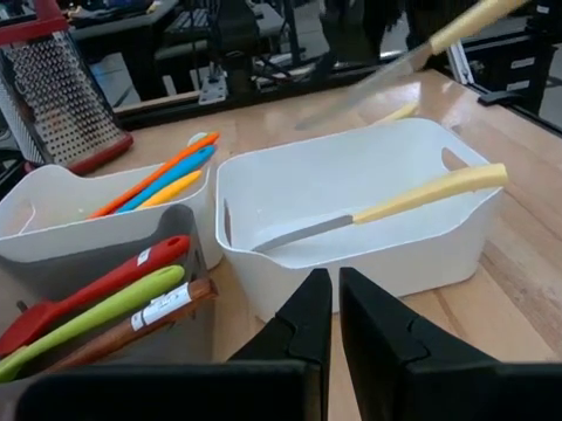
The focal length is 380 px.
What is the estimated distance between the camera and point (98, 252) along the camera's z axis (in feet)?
0.999

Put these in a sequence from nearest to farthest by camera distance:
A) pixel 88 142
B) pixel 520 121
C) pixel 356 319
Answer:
pixel 356 319, pixel 520 121, pixel 88 142

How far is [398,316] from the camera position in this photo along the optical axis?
7.2 cm

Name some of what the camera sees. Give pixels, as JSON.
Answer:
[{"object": "cream-handled metal knife", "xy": [432, 48]}]

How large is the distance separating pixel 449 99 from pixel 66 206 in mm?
539

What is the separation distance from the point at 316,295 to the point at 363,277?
0.018 meters

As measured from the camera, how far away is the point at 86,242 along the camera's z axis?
0.985 feet

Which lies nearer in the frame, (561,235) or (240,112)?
(561,235)

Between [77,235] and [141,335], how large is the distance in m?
0.145

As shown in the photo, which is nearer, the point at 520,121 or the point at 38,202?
the point at 38,202

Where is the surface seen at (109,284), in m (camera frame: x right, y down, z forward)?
(-0.113, 0.049, 0.252)

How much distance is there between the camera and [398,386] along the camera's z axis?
6.0cm

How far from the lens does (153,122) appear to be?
71.6 centimetres

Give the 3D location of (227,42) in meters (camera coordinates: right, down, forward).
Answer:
(-0.090, -0.286, 0.650)

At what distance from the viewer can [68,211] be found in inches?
16.69

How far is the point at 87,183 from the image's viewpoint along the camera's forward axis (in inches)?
16.75

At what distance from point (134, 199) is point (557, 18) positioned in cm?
80.7

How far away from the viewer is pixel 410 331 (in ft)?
0.217
